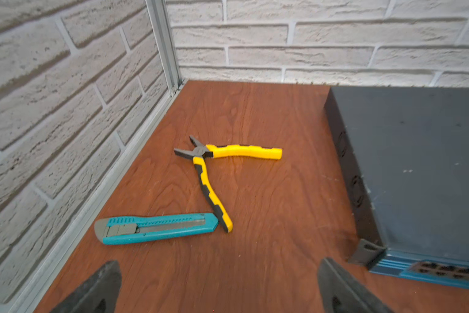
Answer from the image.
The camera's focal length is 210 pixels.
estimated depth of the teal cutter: 26 cm
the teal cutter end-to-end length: 16 cm
